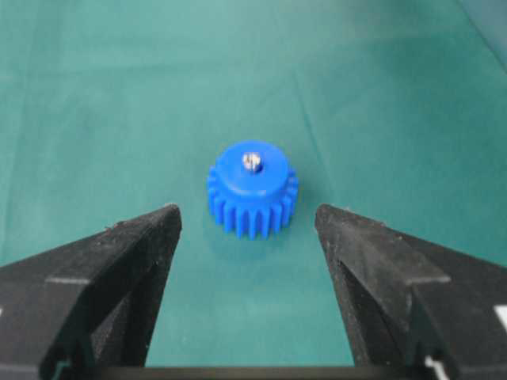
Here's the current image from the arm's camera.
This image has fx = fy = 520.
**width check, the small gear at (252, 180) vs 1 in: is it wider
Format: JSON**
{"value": true}

